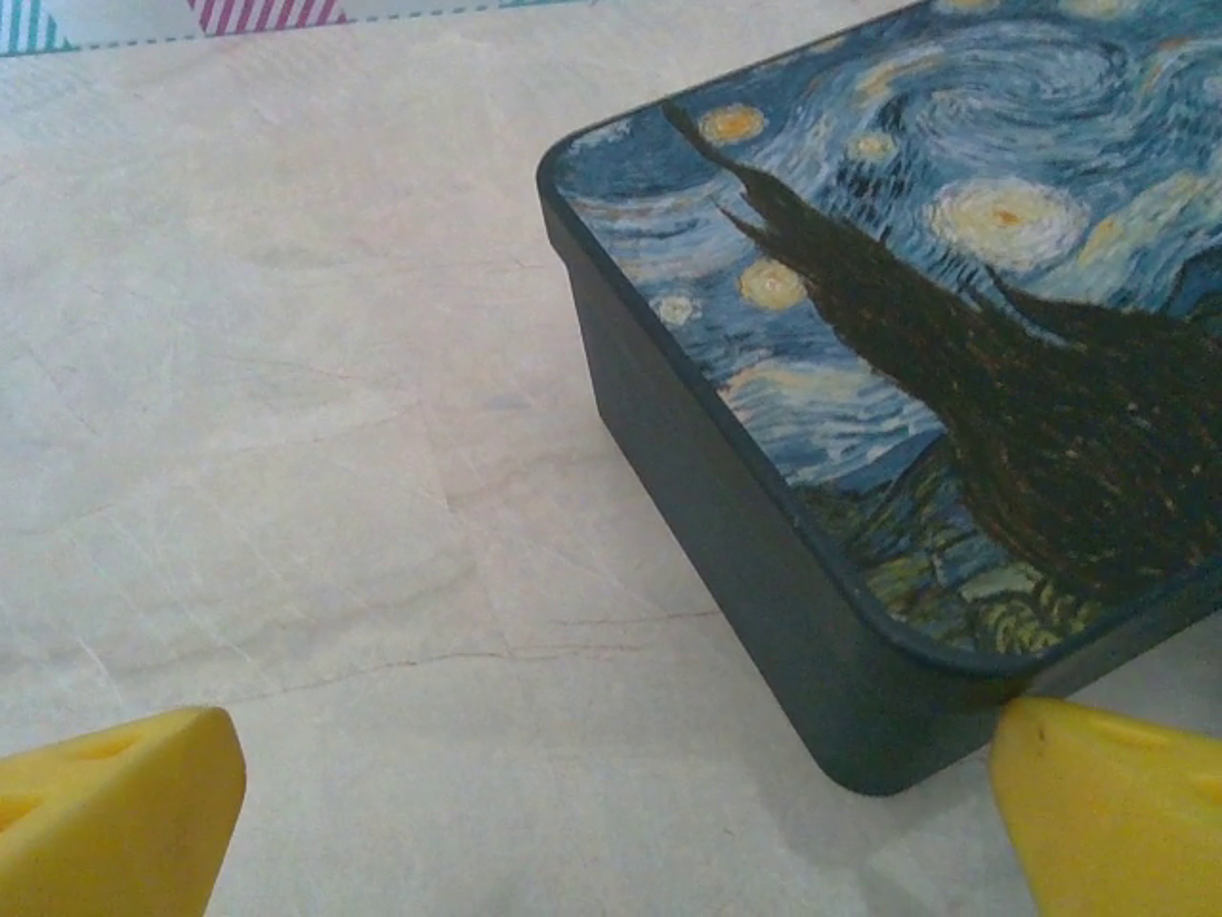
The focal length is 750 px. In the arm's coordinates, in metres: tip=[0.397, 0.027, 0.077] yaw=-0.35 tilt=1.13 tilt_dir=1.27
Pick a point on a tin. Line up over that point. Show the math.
Tin: pixel (917, 383)
Going straight down, the gripper lands at: (650, 851)
Offset right in the picture ~ 0.046 m
Offset up in the picture ~ 0.046 m
Picture right, in the arm's axes = (cos(yaw), sin(yaw)) = (cos(-0.35), sin(-0.35)) = (0.939, -0.343)
Picture up, in the arm's axes = (-sin(yaw), cos(yaw)) = (0.343, 0.939)
Move = offset right * picture right + offset up * picture up = 0.046 * (0.939, -0.343) + 0.046 * (0.343, 0.939) = (0.059, 0.027) m
New position = tip + move = (0.397, 0.027) + (0.059, 0.027) = (0.456, 0.054) m
Distance to move = sqrt(0.059**2 + 0.027**2) = 0.065 m
Lined up before moving (within 0.02 m)? 0.065 >= 0.02, so no
